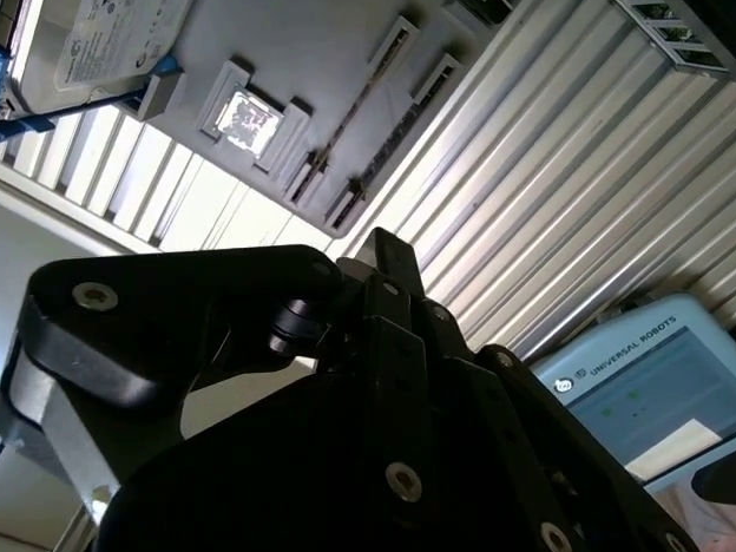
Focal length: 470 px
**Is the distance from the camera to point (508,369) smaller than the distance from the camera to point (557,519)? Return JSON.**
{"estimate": false}

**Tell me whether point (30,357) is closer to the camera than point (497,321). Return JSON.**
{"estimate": true}

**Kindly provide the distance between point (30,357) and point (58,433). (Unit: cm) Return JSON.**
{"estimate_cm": 1.3}

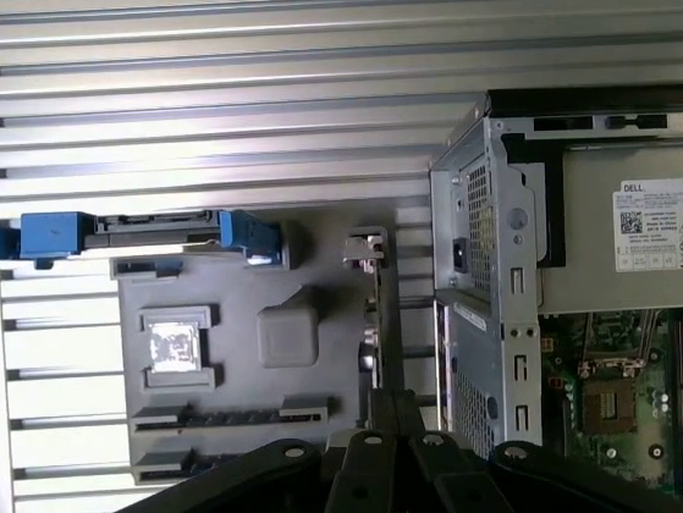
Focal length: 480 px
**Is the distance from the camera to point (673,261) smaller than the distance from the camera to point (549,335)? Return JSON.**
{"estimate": true}

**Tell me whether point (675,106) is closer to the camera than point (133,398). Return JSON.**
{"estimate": true}

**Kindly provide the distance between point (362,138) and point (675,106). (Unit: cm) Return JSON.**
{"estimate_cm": 21.5}

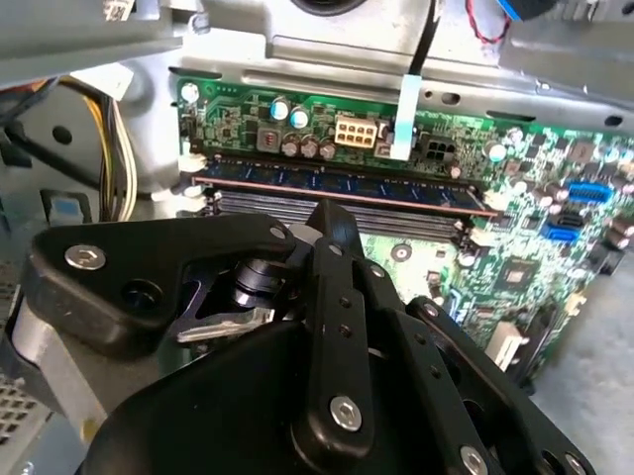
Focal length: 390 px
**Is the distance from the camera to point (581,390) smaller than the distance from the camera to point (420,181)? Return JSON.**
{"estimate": false}

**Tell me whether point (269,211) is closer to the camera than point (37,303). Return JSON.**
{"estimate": false}

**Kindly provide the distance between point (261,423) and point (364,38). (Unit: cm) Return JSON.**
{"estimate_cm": 17.7}

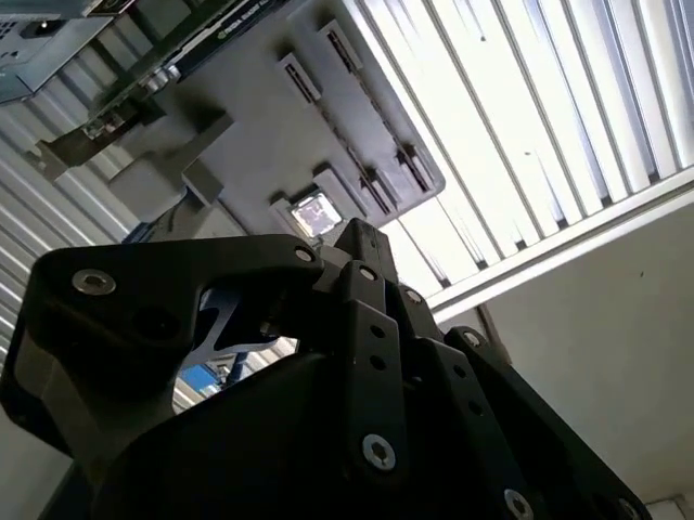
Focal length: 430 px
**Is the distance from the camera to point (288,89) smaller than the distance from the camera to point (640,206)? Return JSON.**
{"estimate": true}

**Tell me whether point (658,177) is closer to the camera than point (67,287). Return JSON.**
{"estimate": false}

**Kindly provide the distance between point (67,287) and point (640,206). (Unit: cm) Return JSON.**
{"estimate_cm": 43.6}

